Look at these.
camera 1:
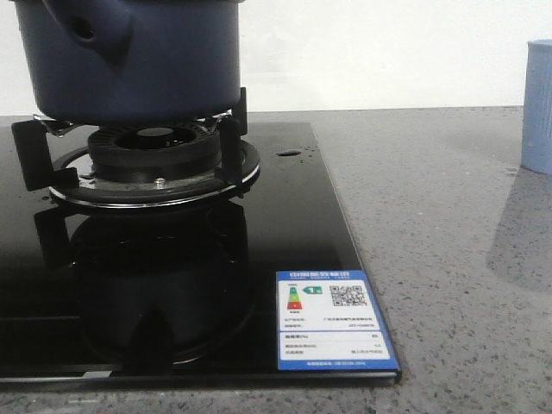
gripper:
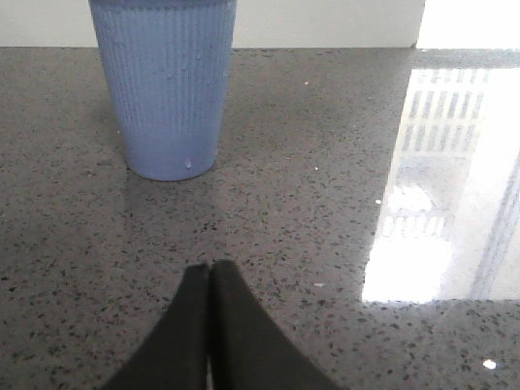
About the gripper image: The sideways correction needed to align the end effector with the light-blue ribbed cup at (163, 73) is 0.9 in left.
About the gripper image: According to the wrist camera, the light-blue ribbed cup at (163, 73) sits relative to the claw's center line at 1.3 in up.
